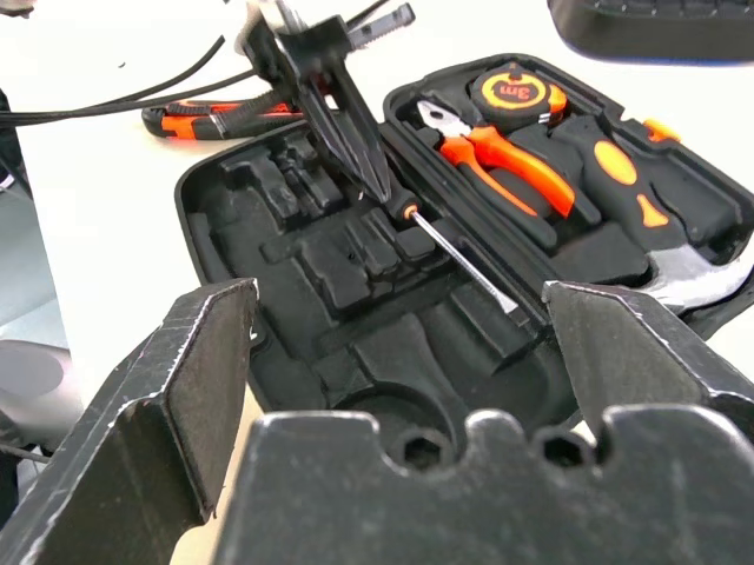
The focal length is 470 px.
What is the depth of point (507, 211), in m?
0.258
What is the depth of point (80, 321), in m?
0.259
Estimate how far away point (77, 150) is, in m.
0.350
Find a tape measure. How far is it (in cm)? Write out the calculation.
Pixel: (511, 97)
Endpoints: (477, 79), (553, 122)
Span in the image = sqrt((553 - 477)**2 + (122 - 79)**2) = 87 px
Real span ~ 6.4 cm
Depth = focal length * real span / span in the image = 470 * 6.4 / 87 = 34.6 cm
